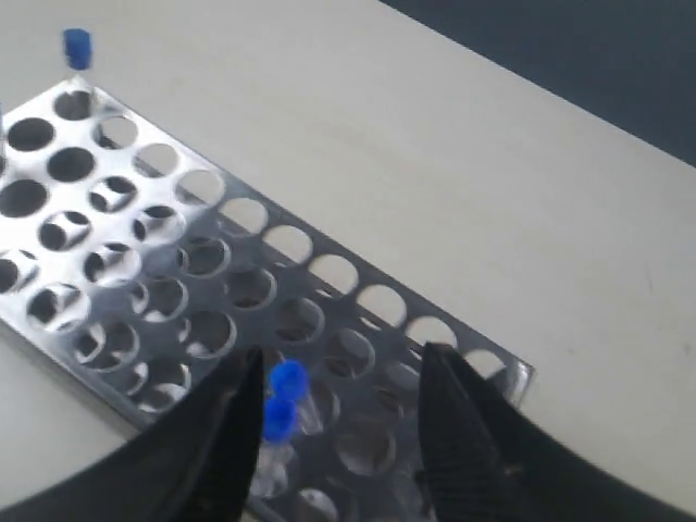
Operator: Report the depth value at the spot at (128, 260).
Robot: 22.9 centimeters.
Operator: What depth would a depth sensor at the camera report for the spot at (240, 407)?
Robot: Looks like 9.4 centimeters.
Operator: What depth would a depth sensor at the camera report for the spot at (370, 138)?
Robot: It's 40.8 centimeters away.
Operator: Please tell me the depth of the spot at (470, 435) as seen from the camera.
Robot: Maybe 8.4 centimeters.
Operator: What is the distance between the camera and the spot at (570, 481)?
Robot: 6.9 centimeters, roughly.
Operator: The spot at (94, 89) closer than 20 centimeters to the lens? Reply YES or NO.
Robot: NO
